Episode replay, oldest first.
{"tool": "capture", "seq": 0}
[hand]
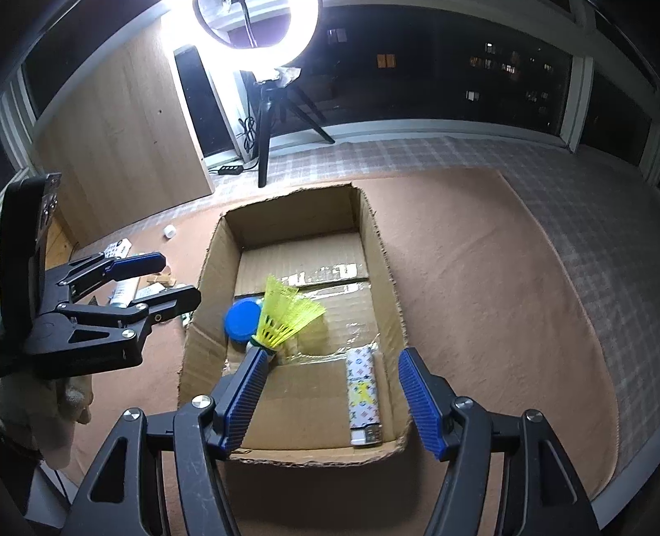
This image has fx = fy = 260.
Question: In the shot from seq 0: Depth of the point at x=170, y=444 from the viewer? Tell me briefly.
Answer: 2.1 inches, roughly.

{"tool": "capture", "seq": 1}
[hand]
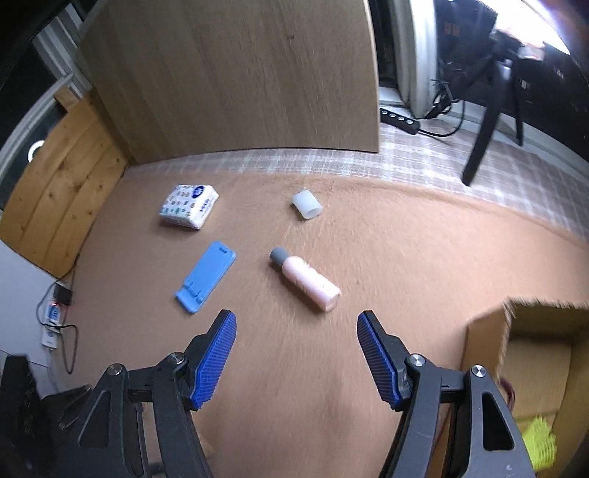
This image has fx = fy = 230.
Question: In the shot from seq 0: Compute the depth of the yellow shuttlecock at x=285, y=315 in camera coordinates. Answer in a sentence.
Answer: The yellow shuttlecock at x=285, y=315 sits about 8.2 inches away.

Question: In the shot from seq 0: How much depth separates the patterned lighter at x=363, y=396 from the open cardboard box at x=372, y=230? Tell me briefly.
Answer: Just about 2.1 inches.

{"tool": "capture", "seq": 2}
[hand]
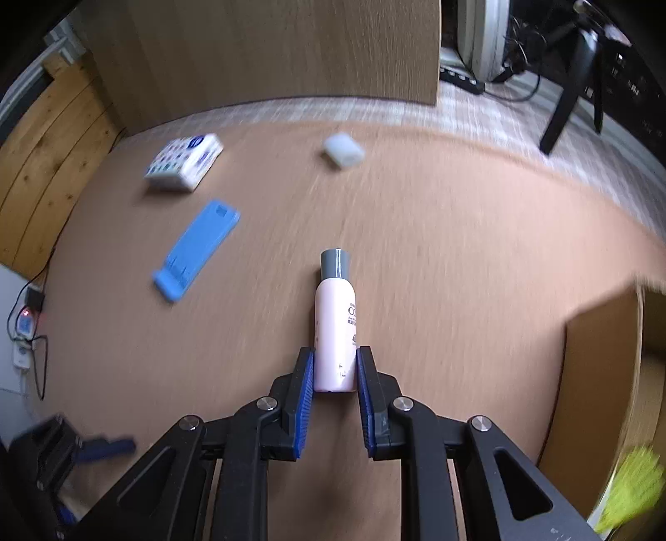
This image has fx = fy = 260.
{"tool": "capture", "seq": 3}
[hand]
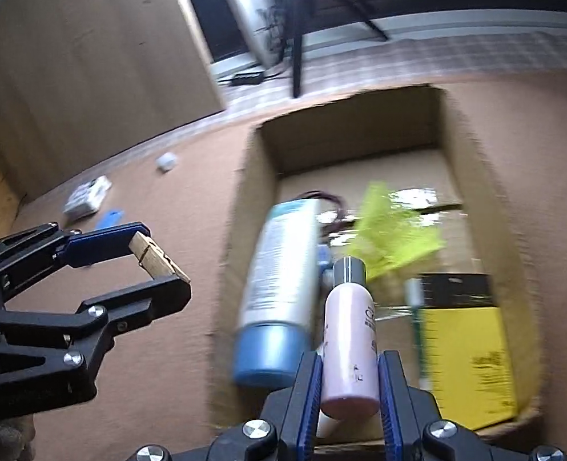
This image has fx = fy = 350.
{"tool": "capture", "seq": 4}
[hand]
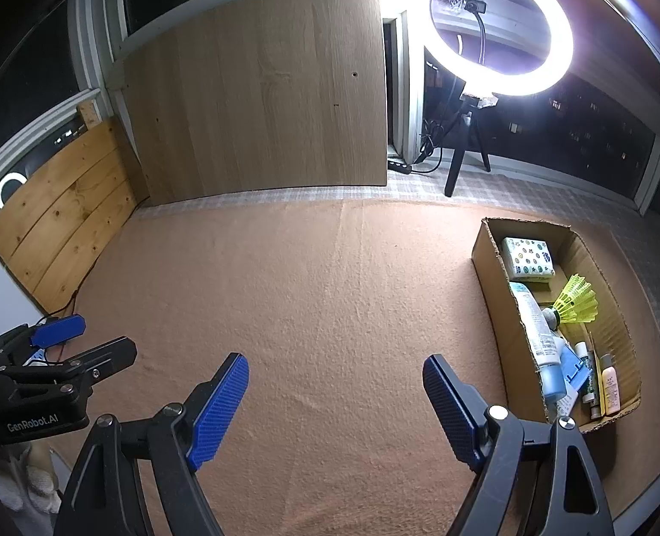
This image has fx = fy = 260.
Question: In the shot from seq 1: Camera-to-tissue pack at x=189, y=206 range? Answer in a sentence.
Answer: The depth is 9.2 inches.

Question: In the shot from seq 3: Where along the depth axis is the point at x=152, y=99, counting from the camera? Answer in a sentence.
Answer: I'd estimate 18.4 inches.

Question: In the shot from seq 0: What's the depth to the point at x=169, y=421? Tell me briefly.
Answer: About 2.4 inches from the camera.

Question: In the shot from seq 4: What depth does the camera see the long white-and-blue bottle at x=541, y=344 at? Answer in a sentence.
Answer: The camera is 6.4 inches from the long white-and-blue bottle at x=541, y=344.

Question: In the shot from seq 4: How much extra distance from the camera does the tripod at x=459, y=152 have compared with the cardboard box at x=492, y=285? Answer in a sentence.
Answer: That's about 5.2 inches.

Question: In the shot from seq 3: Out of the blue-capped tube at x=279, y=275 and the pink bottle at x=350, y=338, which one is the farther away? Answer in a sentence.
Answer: The blue-capped tube is further.

